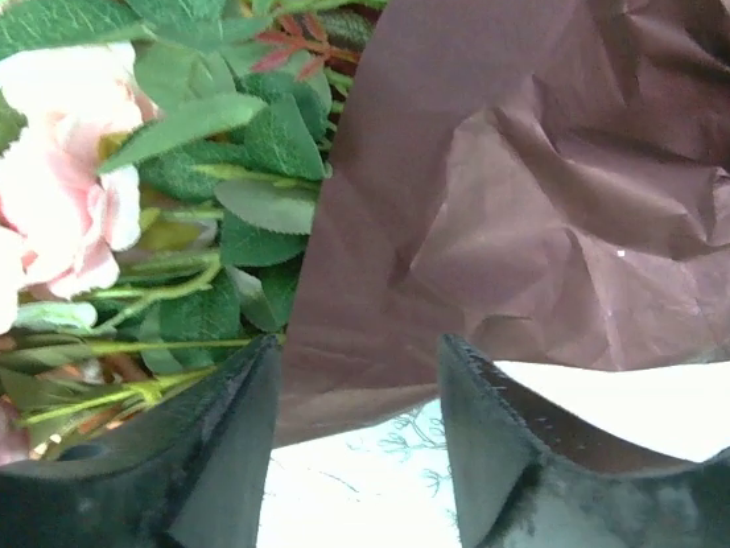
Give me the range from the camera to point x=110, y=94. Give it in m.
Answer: Approximately 0.171 m.
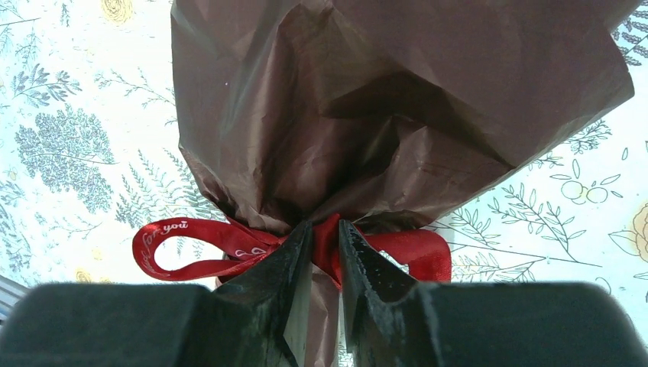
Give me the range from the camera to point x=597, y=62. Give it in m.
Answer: Approximately 0.107 m.
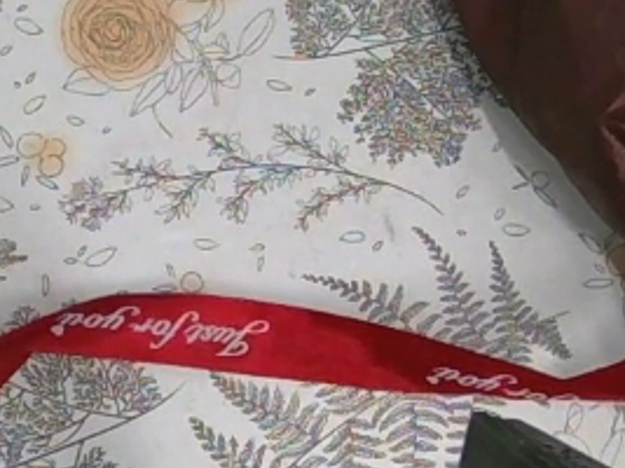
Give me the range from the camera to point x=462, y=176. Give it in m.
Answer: Approximately 0.369 m.
